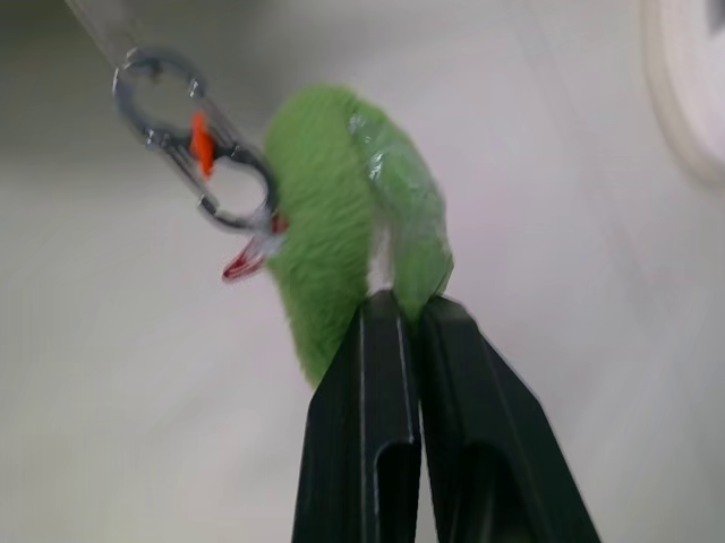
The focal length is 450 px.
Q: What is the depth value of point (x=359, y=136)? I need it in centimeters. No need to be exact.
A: 10
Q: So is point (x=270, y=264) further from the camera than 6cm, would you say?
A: Yes.
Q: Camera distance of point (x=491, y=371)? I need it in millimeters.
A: 68
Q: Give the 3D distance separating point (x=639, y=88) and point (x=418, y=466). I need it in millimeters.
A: 351
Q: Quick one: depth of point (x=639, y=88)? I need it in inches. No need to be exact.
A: 12
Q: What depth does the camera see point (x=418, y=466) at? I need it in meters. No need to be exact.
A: 0.06
